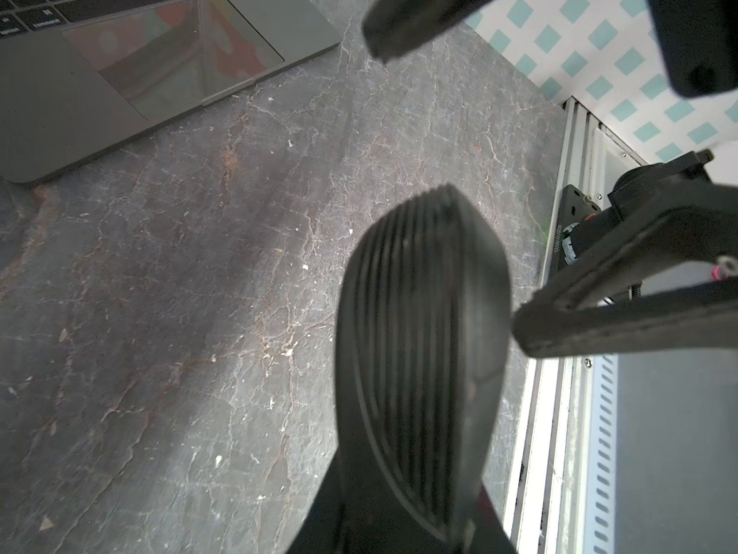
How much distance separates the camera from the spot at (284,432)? 8.7 inches
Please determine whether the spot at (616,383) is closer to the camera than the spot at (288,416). no
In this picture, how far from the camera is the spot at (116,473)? 7.5 inches
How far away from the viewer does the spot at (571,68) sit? 18.8 inches
